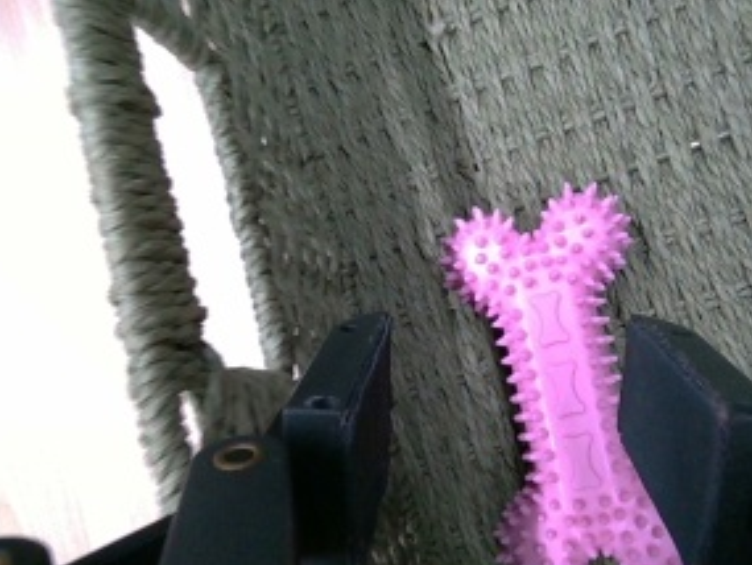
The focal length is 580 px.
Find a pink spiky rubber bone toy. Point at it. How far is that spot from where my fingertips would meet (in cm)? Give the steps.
Where the fingertips would meet: pixel (495, 347), depth ≈ 11.2 cm
Pink spiky rubber bone toy: pixel (531, 278), depth ≈ 16.6 cm
Ahead = object depth - fingertip depth = 16.6 - 11.2 = 5.4 cm
Right of the fingertips ≈ 1.5 cm
Down from the fingertips ≈ -1.7 cm
Straight-line distance = √(ahead² + right² + down²) = √(5.4² + 1.5² + (-1.7)²) = 5.9 cm
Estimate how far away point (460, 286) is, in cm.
17.5
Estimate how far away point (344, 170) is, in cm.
21.2
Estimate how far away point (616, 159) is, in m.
0.193
